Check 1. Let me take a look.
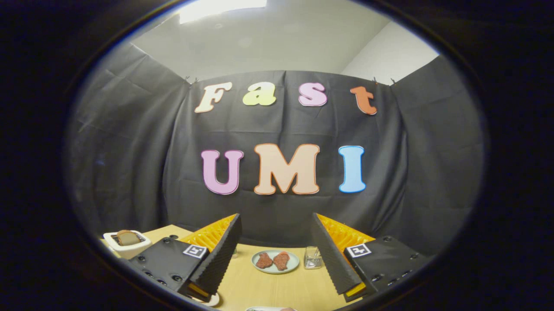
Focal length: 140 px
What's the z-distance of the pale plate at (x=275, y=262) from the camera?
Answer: 446 millimeters.
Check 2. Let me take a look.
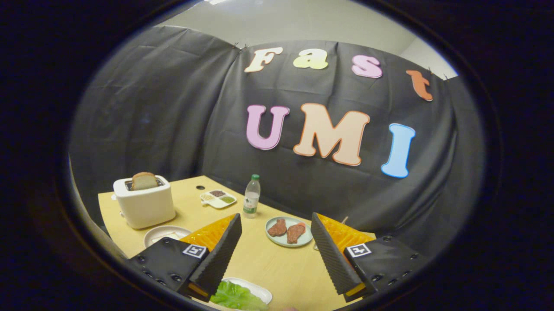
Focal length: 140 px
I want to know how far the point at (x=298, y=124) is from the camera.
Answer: 710 millimeters.
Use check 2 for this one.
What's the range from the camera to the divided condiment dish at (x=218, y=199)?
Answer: 643 millimeters.
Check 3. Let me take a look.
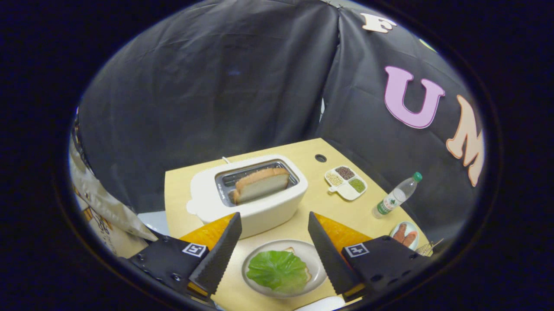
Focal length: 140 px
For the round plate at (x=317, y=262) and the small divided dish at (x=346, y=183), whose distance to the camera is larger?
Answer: The small divided dish.
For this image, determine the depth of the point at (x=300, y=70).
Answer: 560 millimeters.
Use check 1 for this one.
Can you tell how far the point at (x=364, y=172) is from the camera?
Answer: 722 millimeters.
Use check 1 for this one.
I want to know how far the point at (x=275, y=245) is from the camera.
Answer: 690 millimeters.
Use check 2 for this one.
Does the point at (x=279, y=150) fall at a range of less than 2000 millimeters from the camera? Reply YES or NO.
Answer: YES.
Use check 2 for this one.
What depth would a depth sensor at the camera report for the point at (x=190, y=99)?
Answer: 759 millimeters.
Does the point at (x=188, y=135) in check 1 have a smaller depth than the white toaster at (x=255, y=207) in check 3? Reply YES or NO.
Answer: NO.
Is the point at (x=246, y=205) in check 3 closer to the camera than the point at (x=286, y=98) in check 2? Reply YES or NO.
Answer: YES.
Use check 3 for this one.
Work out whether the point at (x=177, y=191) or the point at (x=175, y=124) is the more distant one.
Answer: The point at (x=175, y=124).
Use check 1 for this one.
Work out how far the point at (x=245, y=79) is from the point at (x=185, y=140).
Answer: 664 millimeters.
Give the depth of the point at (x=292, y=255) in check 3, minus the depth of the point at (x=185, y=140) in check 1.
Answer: -565 millimeters.
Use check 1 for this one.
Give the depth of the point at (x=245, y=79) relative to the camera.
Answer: 865 millimeters.
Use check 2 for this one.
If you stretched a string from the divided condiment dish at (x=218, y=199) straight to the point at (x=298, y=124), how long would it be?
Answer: 600 millimeters.
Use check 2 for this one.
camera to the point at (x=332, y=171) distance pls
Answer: 667 millimeters.
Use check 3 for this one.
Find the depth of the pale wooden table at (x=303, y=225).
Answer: 356 millimeters.
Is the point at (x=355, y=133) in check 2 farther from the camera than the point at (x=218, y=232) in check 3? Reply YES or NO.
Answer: YES.
